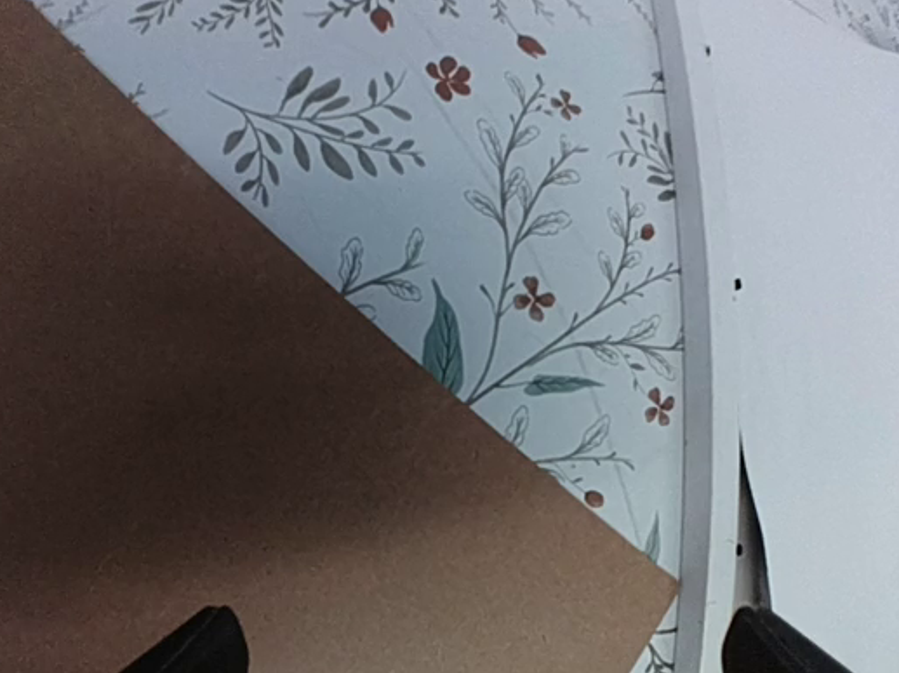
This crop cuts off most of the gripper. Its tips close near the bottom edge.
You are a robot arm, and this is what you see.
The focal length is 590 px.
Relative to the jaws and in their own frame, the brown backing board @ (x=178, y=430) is 7.9 centimeters left, 0.8 centimeters up and 5.3 centimeters forward.
